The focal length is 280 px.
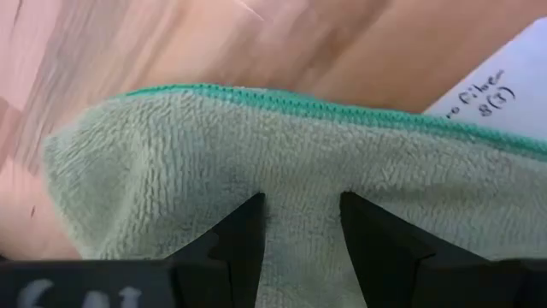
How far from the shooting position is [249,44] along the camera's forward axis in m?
0.10

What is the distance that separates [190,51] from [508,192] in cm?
12.3

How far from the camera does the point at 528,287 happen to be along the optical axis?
3.6 centimetres

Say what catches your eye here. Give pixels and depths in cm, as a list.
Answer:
- white paper label (501, 90): 8.8 cm
- green towel (301, 205): 11.1 cm

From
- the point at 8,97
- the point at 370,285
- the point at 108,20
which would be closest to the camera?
the point at 370,285

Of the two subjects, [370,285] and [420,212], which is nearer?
[370,285]

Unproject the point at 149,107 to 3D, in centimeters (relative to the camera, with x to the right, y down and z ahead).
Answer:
(-4.8, -1.9, 10.4)

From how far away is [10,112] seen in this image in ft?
0.42

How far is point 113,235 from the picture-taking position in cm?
12.6

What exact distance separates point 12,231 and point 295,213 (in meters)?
0.17

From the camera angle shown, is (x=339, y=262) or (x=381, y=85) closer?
(x=381, y=85)

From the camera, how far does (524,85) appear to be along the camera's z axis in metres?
0.09

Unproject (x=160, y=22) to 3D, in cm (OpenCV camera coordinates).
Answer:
(-4.2, -4.8, 9.9)

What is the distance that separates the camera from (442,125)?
92mm

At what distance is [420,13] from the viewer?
0.08 meters

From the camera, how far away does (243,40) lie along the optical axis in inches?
3.81

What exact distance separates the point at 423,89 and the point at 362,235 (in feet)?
0.17

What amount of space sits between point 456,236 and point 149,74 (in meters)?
0.13
